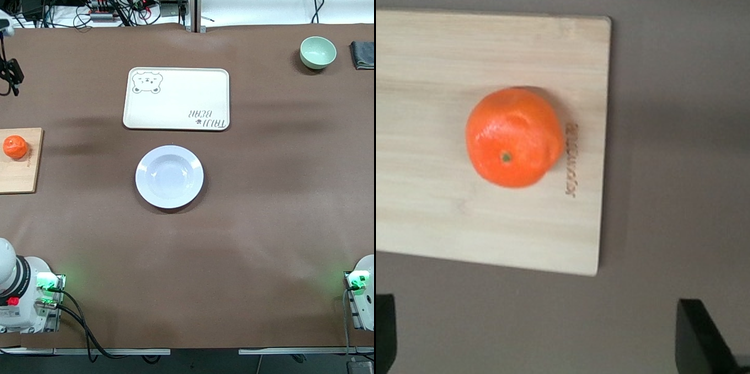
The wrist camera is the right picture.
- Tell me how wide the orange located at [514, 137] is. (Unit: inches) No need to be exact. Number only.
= 3
